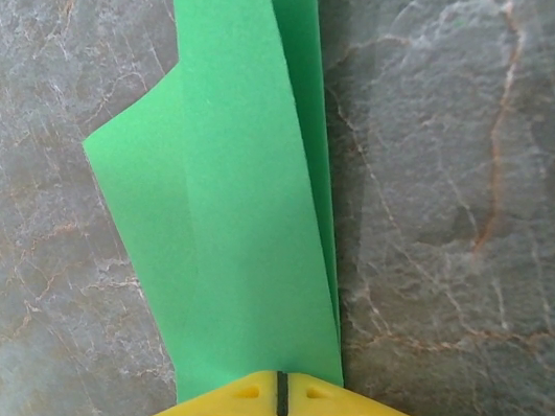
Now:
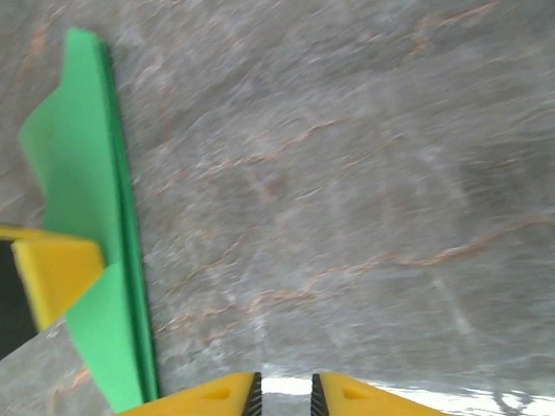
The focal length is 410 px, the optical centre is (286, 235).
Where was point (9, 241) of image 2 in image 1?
moved
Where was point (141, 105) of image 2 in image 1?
[412, 114]
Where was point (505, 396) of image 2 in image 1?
out of view
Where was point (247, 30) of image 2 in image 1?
out of view
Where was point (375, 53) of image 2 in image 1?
out of view
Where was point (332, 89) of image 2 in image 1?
out of view
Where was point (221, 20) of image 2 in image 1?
out of view
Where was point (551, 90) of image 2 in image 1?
out of view
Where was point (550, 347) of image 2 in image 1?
out of view
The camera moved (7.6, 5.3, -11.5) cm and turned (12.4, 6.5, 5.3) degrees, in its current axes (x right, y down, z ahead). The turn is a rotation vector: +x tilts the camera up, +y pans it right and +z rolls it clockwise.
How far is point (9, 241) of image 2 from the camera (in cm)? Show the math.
Match in image 1: it moved, so can't triangulate
Estimated depth: about 14.4 cm
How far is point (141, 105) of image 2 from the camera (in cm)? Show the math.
Match in image 1: (412, 114)
Lens distortion: small
Without the rotation = (412, 114) rotated by (-12.4, -6.5, -5.3) degrees = (352, 200)
Disparity in x = 352 - 141 = 211 px
Pixels from centre = 352 - 286 = 66 px
Depth = (focal length * move right - pixels from centre * move ahead) / disparity = (410 * 7.6 - 66 * (-11.5)) / 211 = (3116 - (-759)) / 211 = 3875 / 211 = 18.4 cm
